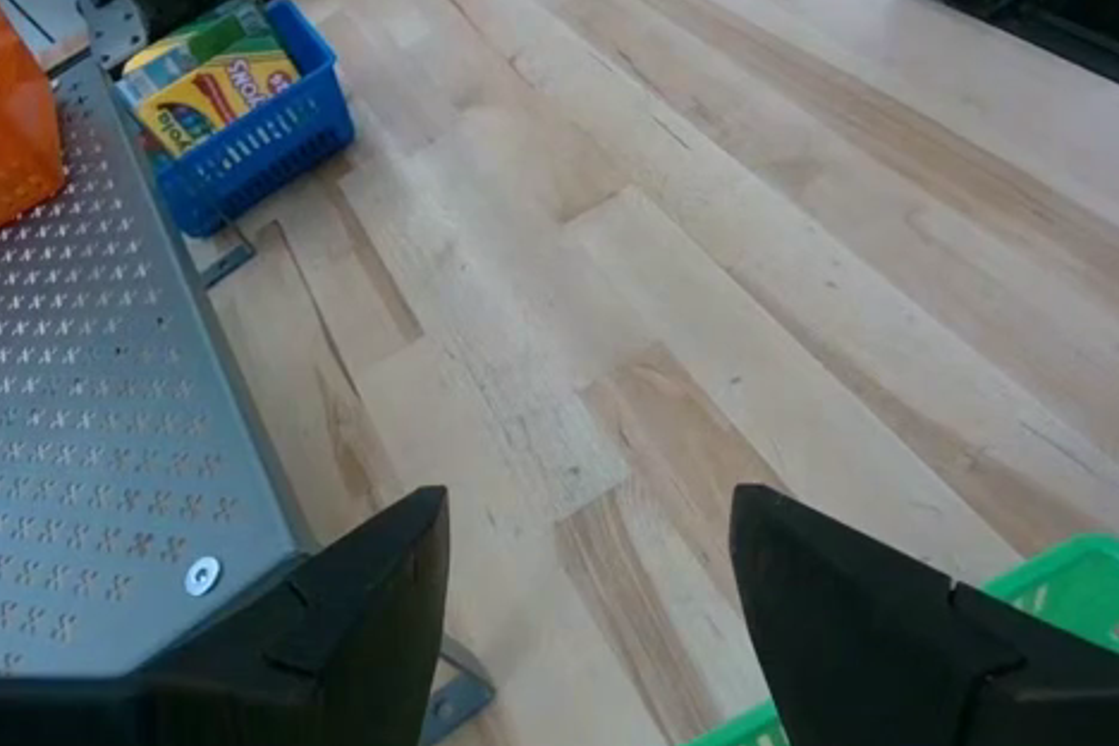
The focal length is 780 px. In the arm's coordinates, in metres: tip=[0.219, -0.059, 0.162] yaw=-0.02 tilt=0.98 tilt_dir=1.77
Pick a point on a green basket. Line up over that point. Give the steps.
Green basket: at (1086, 586)
Spot straight below the gripper: (731, 733)
Offset right in the image: about 0.101 m
Offset up in the image: about 0.022 m
Image right, in the arm's axes = (cos(yaw), sin(yaw)) = (cos(-0.02), sin(-0.02)) = (1.000, -0.020)
Image up, in the arm's axes = (-sin(yaw), cos(yaw)) = (0.020, 1.000)
Move = offset right * image right + offset up * image up = 0.101 * (1.000, -0.020) + 0.022 * (0.020, 1.000) = (0.101, 0.020) m
New position = tip + move = (0.219, -0.059) + (0.101, 0.020) = (0.320, -0.039) m
Length of the move = sqrt(0.101^2 + 0.020^2) = 0.103 m
Lined up before moving (within 0.02 m)? 0.103 >= 0.02, so no
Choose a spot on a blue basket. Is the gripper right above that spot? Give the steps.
Blue basket: at (295, 130)
Spot straight below the gripper: (731, 733)
Offset right in the image: about -0.205 m
Offset up in the image: about 0.344 m
Image right, in the arm's axes = (cos(yaw), sin(yaw)) = (cos(-0.02), sin(-0.02)) = (1.000, -0.020)
Image up, in the arm's axes = (-sin(yaw), cos(yaw)) = (0.020, 1.000)
Move = offset right * image right + offset up * image up = -0.205 * (1.000, -0.020) + 0.344 * (0.020, 1.000) = (-0.198, 0.348) m
New position = tip + move = (0.219, -0.059) + (-0.198, 0.348) = (0.021, 0.289) m
Length of the move = sqrt((-0.198)^2 + 0.348^2) = 0.400 m
Lined up (within 0.02 m)? 0.400 >= 0.02, so no
